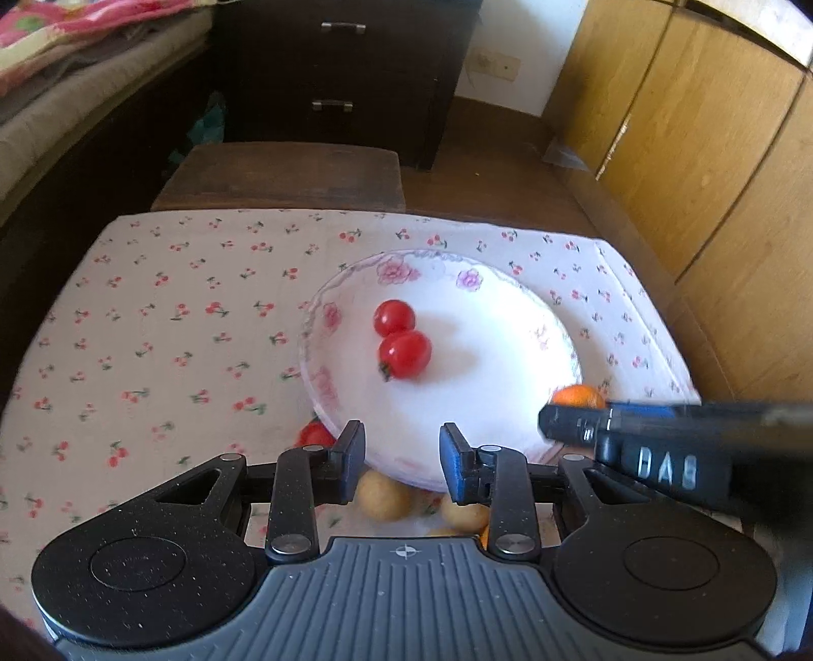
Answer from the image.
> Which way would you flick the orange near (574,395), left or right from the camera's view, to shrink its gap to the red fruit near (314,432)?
left
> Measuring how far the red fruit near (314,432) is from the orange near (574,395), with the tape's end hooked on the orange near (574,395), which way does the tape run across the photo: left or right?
left
